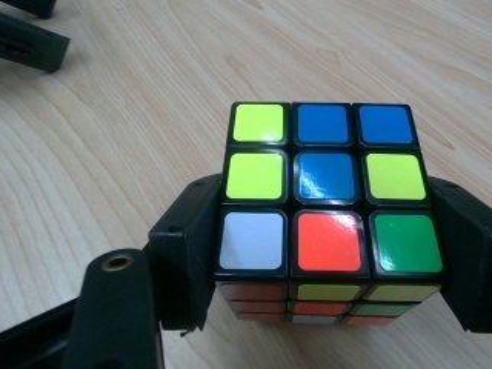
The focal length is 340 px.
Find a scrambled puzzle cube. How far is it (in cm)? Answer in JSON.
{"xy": [329, 255], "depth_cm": 7.0}
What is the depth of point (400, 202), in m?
0.077
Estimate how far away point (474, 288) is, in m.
0.066
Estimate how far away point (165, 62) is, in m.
0.220
